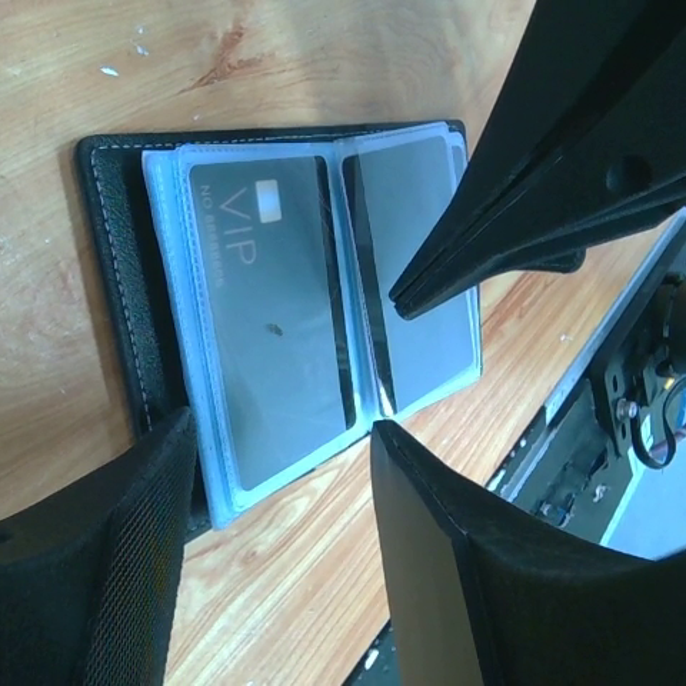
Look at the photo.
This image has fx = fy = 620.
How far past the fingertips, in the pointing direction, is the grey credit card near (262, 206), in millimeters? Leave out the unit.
54
